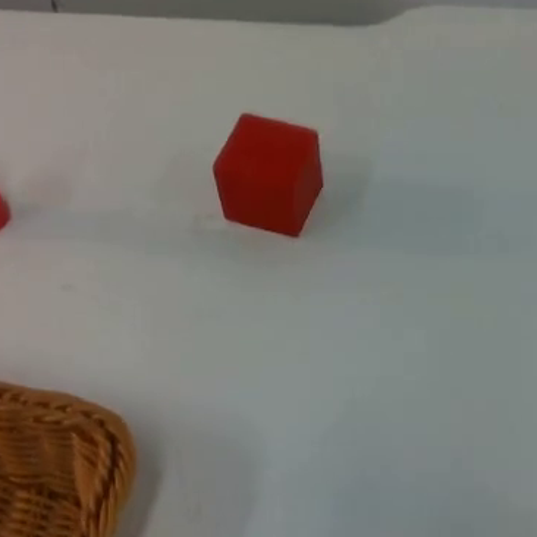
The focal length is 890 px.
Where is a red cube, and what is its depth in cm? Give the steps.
Location: (267, 167)
Edge pixels: (255, 227), (281, 121)
Size in pixels = √((281 - 255)² + (227 - 121)²) = 109 px
True size ≈ 6.6 cm
Depth = focal length · true size / size in pixels = 890 · 6.6 / 109 = 53.9 cm
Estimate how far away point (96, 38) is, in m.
0.666
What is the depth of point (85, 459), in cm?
43.2
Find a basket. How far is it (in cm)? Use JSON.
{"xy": [33, 465], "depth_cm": 45.4}
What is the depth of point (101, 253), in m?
0.557
